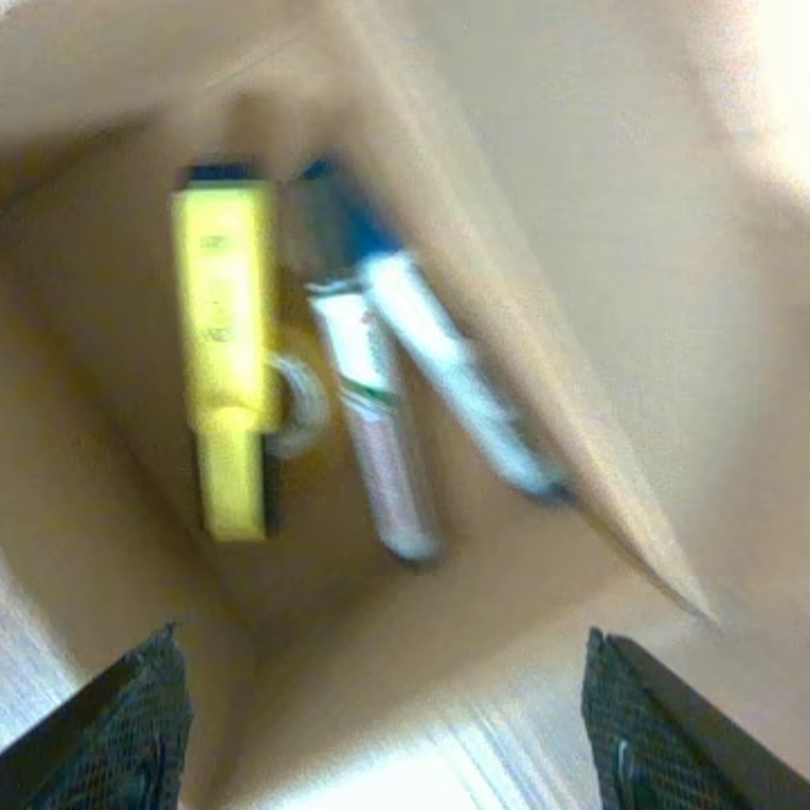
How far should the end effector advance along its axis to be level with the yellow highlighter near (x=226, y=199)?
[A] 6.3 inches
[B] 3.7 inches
[A] 6.3 inches
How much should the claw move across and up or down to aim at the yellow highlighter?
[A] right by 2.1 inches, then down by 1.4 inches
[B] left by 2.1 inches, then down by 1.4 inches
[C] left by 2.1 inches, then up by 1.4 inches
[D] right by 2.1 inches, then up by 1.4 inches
[C] left by 2.1 inches, then up by 1.4 inches
